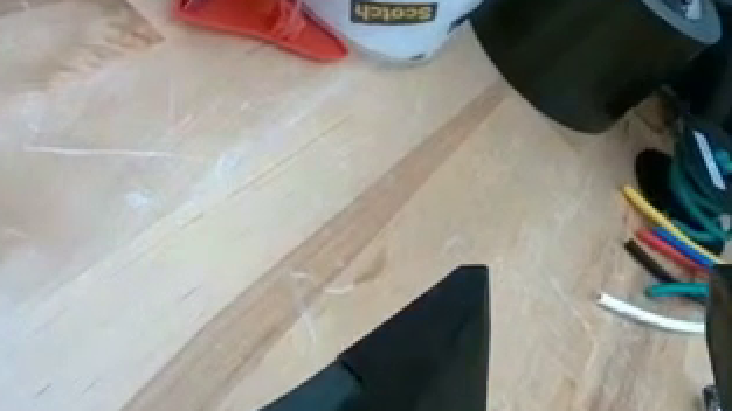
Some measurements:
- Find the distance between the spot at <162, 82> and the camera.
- 23.8 centimeters.
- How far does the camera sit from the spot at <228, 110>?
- 24.7 centimeters.
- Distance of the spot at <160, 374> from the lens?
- 19.0 centimeters.
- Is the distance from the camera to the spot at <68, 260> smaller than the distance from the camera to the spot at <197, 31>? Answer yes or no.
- Yes.
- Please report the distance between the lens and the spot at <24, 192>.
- 19.7 centimeters.
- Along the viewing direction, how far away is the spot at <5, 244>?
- 18.9 centimeters.
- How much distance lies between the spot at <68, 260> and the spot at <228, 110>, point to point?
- 7.2 centimeters.
